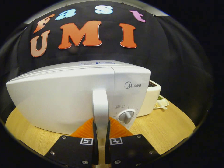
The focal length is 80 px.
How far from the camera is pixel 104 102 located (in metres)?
0.096

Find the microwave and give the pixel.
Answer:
(79, 98)

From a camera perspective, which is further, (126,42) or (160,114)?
(126,42)

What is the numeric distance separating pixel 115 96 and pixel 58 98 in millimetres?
94

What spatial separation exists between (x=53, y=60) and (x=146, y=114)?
2.435 feet

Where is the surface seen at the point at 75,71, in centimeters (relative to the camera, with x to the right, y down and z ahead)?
(-5.1, -2.1, 9.8)

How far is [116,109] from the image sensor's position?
0.443ft

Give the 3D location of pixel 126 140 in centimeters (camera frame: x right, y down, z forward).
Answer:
(2.0, 7.0, 6.1)

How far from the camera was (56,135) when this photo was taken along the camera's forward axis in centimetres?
14.5

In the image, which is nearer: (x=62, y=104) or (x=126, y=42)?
(x=62, y=104)

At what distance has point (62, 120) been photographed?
0.405 feet

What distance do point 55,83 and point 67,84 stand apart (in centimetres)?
2.1

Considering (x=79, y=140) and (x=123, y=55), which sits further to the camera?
(x=123, y=55)

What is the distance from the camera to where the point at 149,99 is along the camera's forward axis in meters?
0.246

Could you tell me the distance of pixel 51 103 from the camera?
4.02 inches

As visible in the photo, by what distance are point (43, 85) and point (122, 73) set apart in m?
0.128

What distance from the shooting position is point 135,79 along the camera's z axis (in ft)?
0.389

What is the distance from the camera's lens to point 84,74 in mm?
98

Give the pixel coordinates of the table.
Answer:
[159,130]
